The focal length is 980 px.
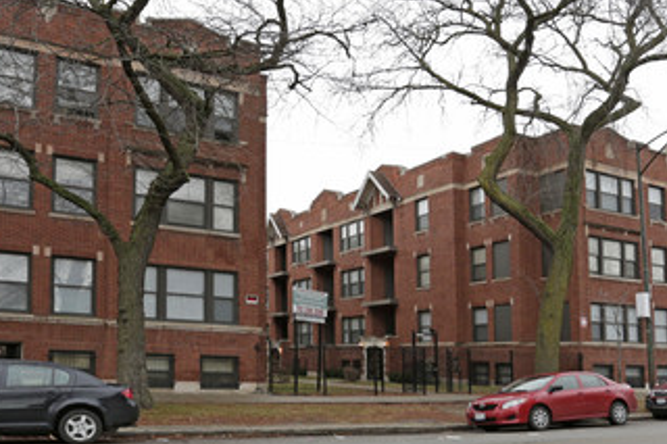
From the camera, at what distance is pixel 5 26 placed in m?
26.4

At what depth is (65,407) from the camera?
52.8 ft

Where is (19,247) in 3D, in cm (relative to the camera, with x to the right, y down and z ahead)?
(-875, 68, 2841)

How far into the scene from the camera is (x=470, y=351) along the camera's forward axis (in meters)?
42.1

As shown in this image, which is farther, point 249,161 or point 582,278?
point 582,278

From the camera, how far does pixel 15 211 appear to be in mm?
28393

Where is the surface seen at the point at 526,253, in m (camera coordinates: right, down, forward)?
(8.42, 1.36, 42.45)

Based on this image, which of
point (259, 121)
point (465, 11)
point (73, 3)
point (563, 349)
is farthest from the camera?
point (563, 349)

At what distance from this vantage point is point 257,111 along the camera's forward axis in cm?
3234

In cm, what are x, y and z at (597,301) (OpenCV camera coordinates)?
(1117, 336, 4101)

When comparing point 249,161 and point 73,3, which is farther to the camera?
point 249,161

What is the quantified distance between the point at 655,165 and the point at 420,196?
11408mm

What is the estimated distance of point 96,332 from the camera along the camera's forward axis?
2926 cm

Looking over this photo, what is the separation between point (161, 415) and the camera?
2075 centimetres

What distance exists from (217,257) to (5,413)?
15.9 m

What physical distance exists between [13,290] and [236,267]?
6757 mm

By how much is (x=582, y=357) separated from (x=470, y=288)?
7.45 metres

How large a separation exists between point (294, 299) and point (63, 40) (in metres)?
10.2

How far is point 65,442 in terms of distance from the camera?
16.2m

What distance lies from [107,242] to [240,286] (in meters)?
4.45

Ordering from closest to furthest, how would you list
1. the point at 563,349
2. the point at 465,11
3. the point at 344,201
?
the point at 465,11 < the point at 563,349 < the point at 344,201

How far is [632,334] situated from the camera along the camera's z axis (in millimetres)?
42062
